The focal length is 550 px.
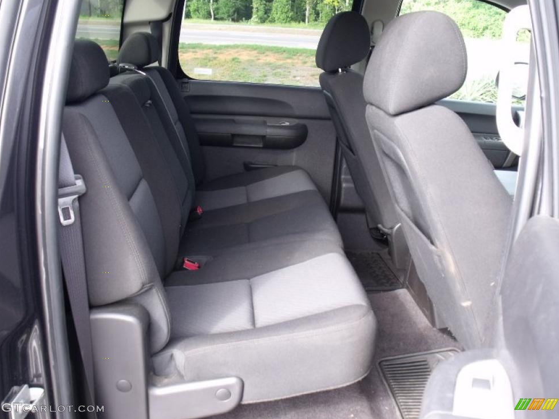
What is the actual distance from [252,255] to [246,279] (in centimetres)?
17

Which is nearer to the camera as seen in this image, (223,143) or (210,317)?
(210,317)

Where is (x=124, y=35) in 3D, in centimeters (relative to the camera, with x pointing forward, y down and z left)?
(283, -90, 80)

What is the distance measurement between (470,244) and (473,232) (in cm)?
2

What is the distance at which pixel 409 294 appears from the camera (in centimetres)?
210

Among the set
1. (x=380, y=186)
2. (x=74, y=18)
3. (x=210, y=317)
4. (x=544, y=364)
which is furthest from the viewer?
(x=380, y=186)

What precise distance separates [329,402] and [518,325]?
881 mm

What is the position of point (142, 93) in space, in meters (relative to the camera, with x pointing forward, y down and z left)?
(1.99, -0.42, 0.50)

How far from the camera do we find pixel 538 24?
842mm

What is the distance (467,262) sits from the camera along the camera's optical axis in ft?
3.49

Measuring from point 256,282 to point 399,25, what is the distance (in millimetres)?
787

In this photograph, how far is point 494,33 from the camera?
2412 millimetres

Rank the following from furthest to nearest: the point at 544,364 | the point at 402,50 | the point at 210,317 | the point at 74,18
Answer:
the point at 210,317 > the point at 402,50 > the point at 74,18 > the point at 544,364

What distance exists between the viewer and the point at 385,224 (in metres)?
1.97

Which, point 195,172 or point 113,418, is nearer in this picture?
point 113,418

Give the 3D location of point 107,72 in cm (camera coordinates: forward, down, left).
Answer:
(137, -34, 43)

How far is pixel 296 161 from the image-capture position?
2893 mm

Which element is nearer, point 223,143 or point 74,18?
point 74,18

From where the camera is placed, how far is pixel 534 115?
88cm

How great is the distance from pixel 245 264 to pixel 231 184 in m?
1.00

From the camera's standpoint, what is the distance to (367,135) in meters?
1.99

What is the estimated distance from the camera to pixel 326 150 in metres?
2.88

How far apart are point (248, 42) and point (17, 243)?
2111mm
